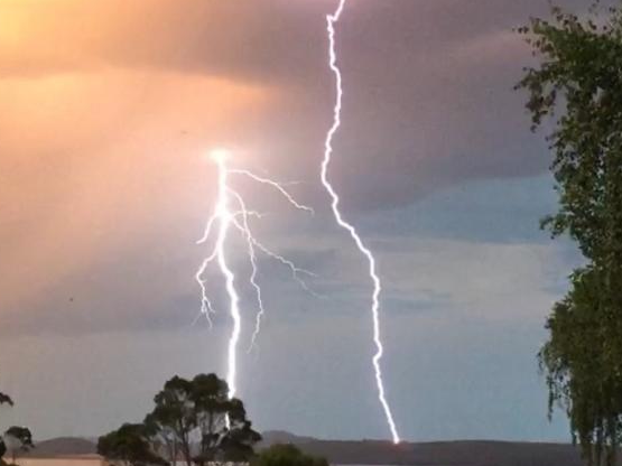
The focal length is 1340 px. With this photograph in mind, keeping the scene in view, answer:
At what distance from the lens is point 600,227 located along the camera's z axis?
66.0 ft

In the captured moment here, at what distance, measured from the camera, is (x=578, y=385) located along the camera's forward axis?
147 feet

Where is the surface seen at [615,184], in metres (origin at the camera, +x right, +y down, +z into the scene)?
(4.16, -0.66, 18.68)

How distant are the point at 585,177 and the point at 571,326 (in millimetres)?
23841

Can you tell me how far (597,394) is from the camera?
44487mm

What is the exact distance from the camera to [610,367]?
37282mm

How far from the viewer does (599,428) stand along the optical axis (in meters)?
45.5

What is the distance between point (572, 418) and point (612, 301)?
25730 mm

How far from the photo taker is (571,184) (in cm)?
1997

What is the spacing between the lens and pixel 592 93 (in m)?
19.6

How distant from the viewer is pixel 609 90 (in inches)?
759

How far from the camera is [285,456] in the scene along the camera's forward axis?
70193 millimetres

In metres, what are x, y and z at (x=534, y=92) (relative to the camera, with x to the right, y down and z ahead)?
(3.50, -2.21, 21.44)

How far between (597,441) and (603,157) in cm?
2771

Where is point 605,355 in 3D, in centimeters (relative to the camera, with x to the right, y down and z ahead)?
(574, 241, 2650)

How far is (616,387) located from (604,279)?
23.7m
